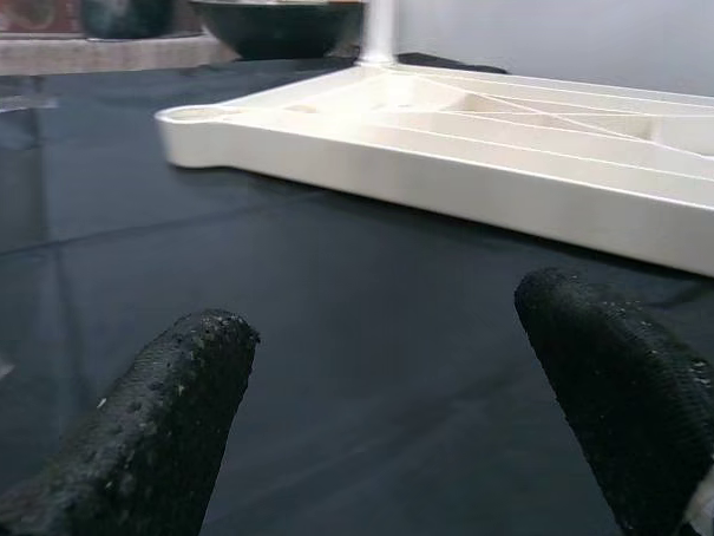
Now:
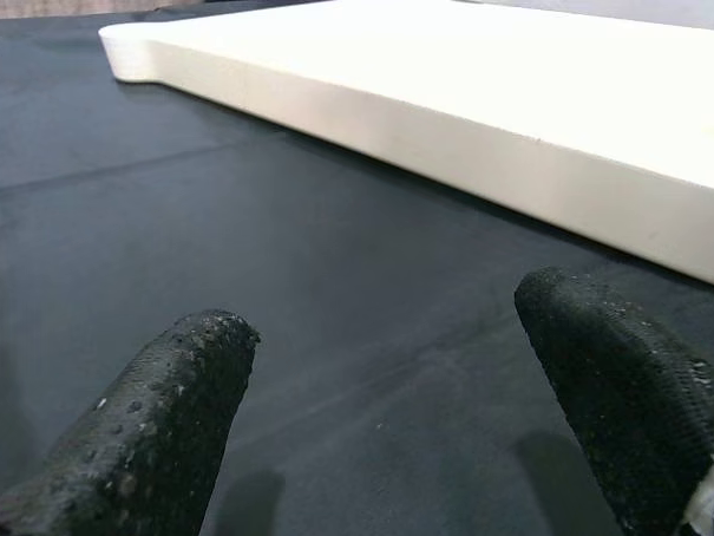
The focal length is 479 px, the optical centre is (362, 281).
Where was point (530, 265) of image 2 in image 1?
hidden
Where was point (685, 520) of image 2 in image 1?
on the gripper
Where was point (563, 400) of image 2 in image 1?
on the gripper
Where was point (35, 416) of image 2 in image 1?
hidden
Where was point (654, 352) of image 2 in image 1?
on the gripper
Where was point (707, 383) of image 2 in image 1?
on the gripper
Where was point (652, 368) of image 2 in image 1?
on the gripper
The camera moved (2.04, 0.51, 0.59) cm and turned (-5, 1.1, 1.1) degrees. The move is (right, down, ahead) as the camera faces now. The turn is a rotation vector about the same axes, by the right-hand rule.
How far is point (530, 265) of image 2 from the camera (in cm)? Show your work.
Same point in image 1: hidden, so can't triangulate
Depth by eye ≈ 20.5 cm
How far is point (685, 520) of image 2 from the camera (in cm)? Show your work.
Same point in image 1: it moves with the camera, so can't triangulate
Depth by eye ≈ 5.9 cm
